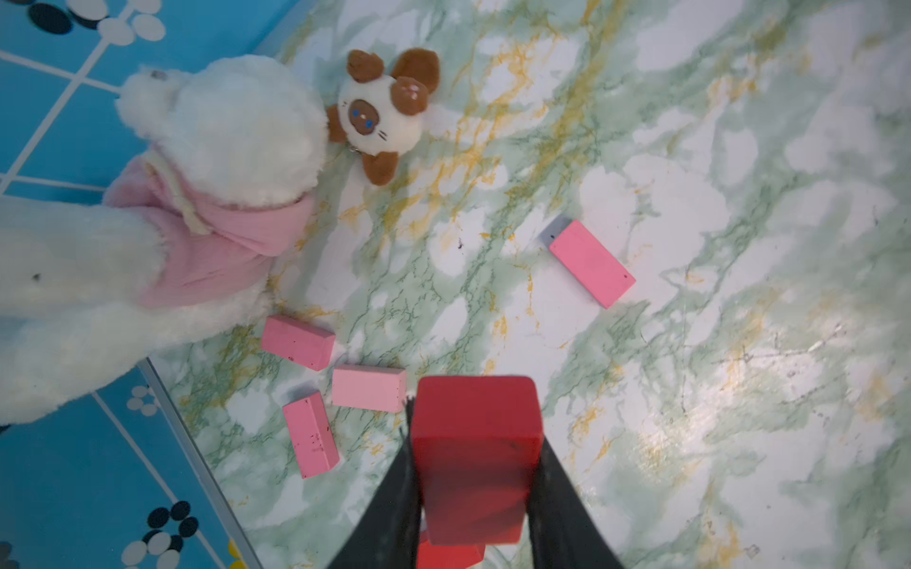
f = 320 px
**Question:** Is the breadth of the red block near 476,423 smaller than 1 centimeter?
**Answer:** no

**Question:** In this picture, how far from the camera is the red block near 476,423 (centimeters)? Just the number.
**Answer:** 7.3

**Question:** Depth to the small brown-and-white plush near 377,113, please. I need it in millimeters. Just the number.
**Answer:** 251

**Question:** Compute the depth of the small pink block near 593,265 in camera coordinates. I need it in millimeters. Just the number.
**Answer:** 242

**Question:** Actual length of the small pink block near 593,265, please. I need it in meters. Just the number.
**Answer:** 0.062

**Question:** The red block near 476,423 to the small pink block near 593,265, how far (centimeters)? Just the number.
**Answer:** 19.6

